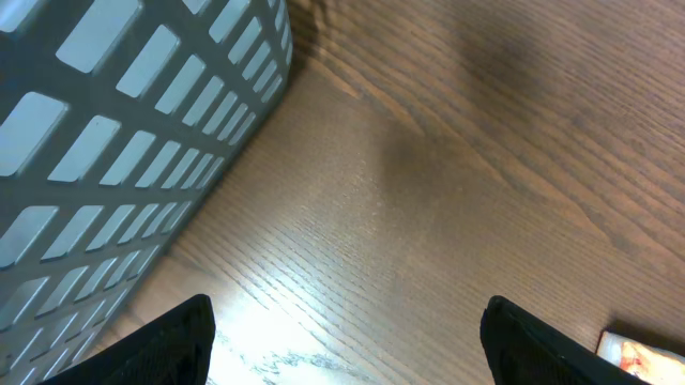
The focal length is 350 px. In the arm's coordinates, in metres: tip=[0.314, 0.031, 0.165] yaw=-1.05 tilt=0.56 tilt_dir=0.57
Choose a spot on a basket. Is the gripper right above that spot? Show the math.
Basket: pixel (96, 127)
Going straight down, the gripper lands at: (349, 259)
Gap right in the image ≈ -0.081 m
Gap up in the image ≈ 0.056 m
Image right, in the arm's axes = (cos(yaw), sin(yaw)) = (cos(-1.05), sin(-1.05)) = (0.498, -0.867)
Image up, in the arm's axes = (-sin(yaw), cos(yaw)) = (0.867, 0.498)
Move = gap right × image right + gap up × image up = -0.081 × (0.498, -0.867) + 0.056 × (0.867, 0.498) = (0.008, 0.098) m
Target = tip + move = (0.314, 0.031) + (0.008, 0.098) = (0.322, 0.129) m
Distance to move = √(0.008² + 0.098²) = 0.098 m
Lined up (within 0.02 m)? 0.098 ≥ 0.02, so no
